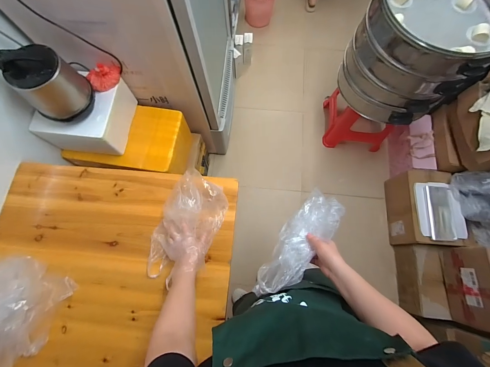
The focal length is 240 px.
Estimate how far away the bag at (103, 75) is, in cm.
89.0
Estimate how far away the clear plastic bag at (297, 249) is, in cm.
61.1
